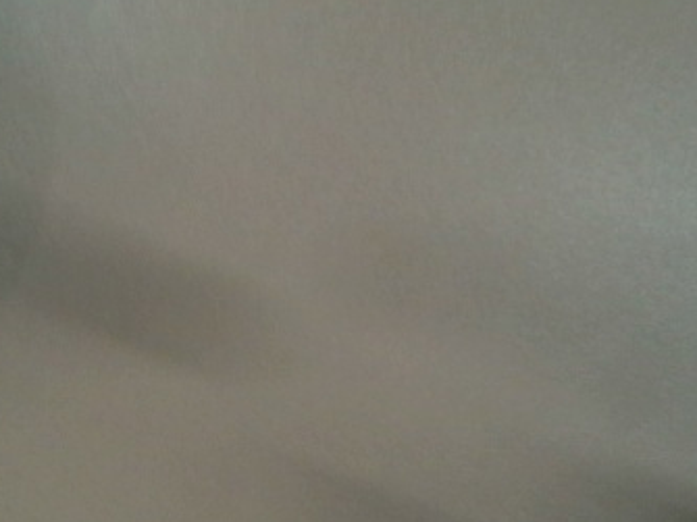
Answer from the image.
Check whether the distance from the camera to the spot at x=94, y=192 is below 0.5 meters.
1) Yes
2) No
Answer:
1
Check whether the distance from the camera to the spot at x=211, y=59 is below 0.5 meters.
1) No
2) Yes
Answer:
2
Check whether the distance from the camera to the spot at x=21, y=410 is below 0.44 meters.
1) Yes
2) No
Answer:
1
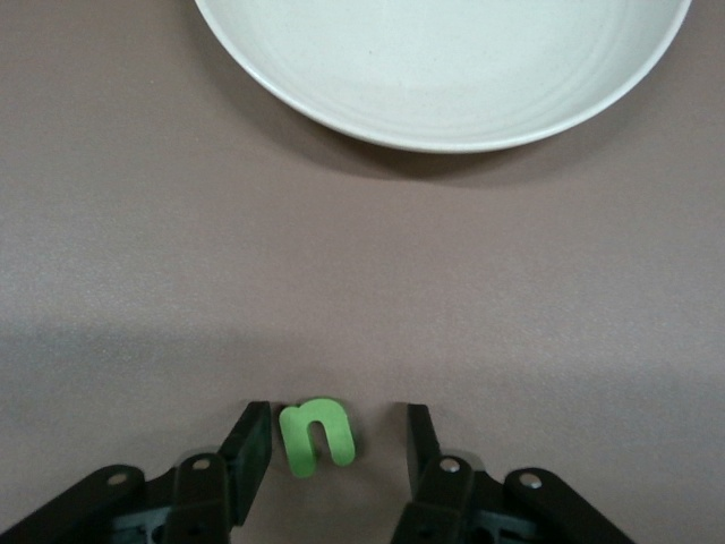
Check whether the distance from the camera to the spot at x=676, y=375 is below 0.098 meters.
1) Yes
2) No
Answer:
2
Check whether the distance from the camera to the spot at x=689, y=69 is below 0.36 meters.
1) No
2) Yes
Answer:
2
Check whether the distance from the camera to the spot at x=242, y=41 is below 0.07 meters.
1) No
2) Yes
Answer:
1
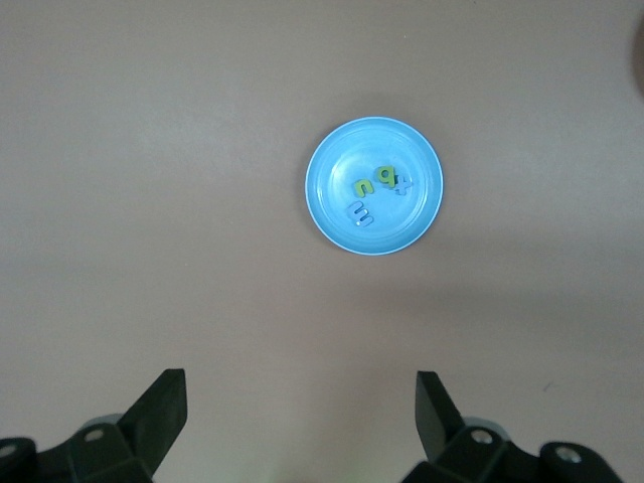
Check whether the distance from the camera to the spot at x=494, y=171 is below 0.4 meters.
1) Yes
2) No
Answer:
2
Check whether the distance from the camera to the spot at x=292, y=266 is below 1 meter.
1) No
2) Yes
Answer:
2
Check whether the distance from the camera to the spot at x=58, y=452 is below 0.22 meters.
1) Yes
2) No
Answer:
1
